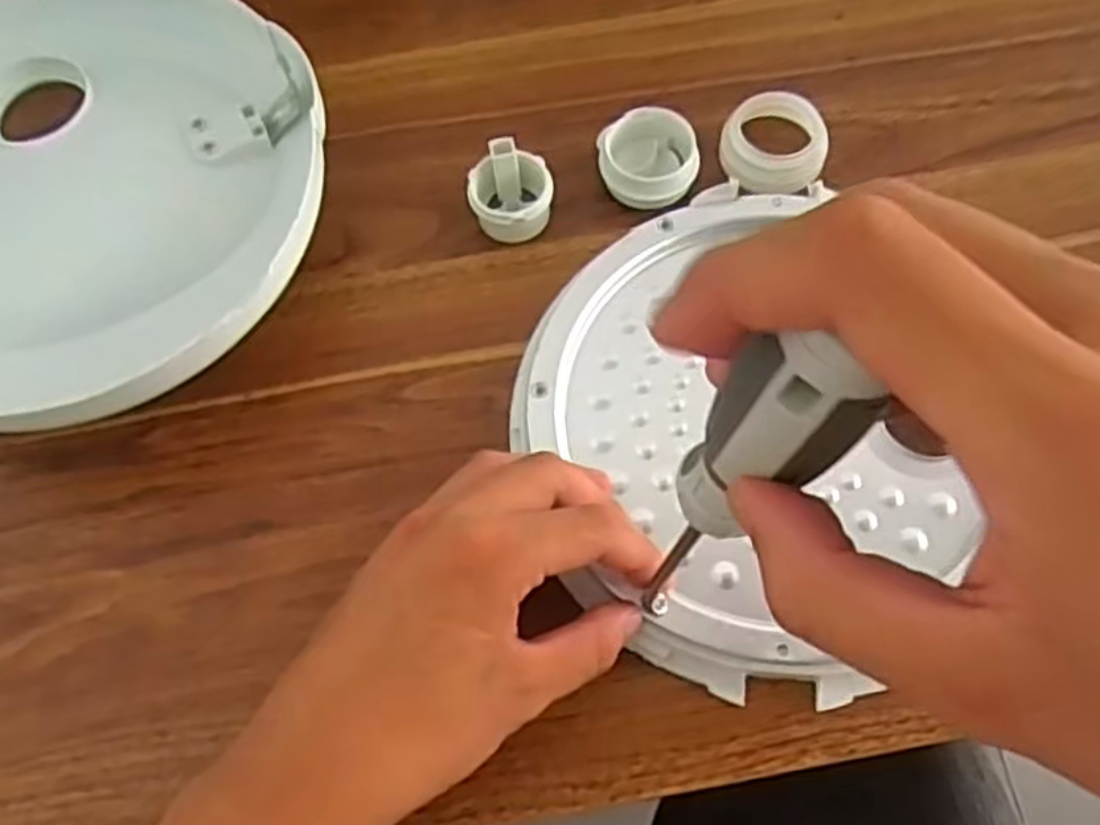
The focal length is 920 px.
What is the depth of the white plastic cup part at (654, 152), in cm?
39.9
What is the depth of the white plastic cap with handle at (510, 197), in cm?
38.9
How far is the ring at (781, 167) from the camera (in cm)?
40.3
